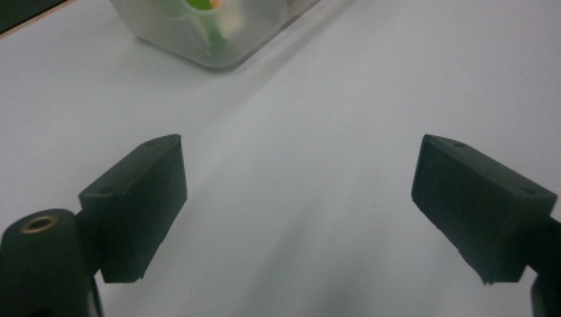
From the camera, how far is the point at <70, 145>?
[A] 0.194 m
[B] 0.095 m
A
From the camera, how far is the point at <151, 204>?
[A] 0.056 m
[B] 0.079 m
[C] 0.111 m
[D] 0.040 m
B
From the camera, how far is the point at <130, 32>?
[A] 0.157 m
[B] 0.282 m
B
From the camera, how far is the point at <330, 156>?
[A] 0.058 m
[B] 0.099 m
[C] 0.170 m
C
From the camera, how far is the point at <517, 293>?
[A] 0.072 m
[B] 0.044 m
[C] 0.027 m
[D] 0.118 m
D
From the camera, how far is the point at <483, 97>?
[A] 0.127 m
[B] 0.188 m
B
